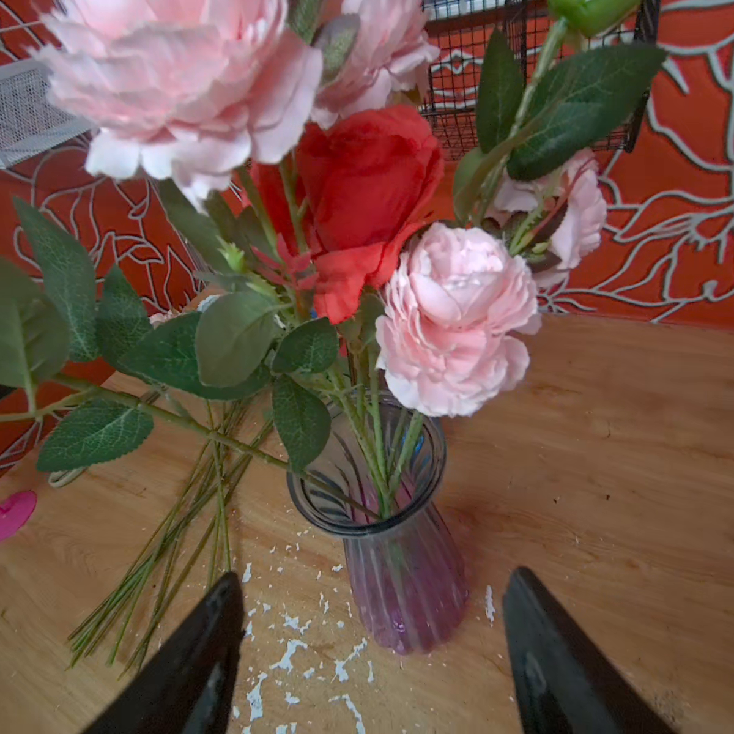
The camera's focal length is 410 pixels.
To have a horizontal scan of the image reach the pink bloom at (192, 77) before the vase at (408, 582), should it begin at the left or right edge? left
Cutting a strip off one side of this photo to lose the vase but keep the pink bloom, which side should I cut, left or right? right
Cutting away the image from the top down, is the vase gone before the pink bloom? no
